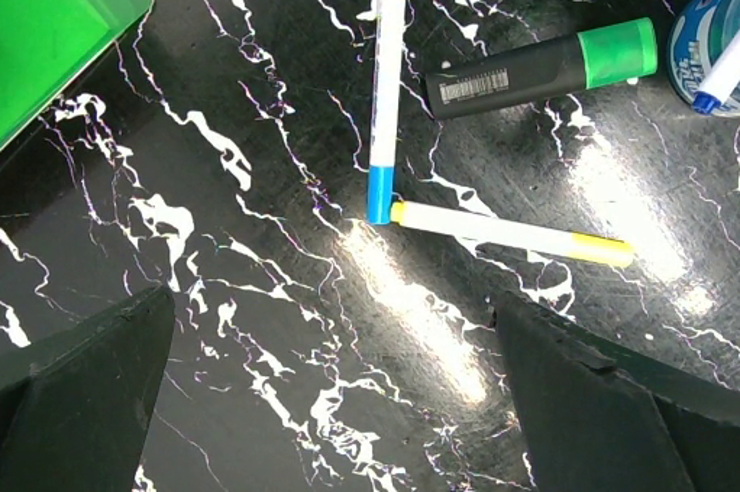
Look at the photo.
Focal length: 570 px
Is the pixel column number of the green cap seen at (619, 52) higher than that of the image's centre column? yes
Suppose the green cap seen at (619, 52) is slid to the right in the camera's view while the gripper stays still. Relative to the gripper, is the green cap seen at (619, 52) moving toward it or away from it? away from it
